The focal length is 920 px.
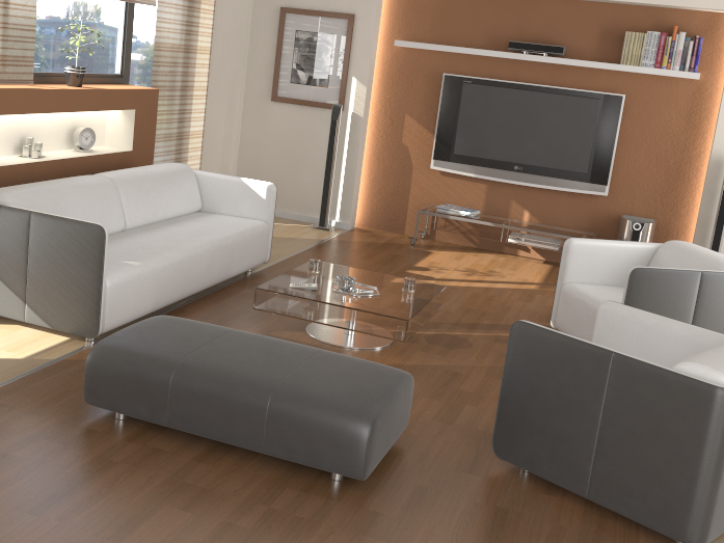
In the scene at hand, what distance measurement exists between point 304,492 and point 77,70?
3901mm

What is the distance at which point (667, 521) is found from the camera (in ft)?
11.4

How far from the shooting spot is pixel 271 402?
3.61 m

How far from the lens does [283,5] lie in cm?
855

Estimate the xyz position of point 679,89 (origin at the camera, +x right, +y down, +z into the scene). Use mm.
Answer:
(2681, -1539, 7885)

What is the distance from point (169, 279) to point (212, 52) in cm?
336

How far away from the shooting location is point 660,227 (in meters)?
8.15

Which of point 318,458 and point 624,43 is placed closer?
point 318,458

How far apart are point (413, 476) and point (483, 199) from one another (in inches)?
200

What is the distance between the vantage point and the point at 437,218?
8.74m

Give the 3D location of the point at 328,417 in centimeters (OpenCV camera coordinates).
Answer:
(-13, 56, 355)

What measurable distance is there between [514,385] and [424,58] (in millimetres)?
5216

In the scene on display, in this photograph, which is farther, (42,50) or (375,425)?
(42,50)

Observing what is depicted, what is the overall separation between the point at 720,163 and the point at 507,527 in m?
5.14

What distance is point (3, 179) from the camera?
5.56 meters

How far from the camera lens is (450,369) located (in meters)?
5.18

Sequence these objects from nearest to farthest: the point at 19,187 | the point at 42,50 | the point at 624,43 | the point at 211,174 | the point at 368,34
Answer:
1. the point at 19,187
2. the point at 42,50
3. the point at 211,174
4. the point at 624,43
5. the point at 368,34

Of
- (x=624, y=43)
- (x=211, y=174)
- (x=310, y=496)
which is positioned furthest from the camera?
(x=624, y=43)

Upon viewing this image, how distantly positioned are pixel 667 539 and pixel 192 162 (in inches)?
219

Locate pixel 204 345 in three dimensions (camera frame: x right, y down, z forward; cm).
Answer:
(-68, 32, 397)

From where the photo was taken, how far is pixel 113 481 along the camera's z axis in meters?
3.42

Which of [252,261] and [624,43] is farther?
[624,43]

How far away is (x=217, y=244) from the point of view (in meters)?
5.89
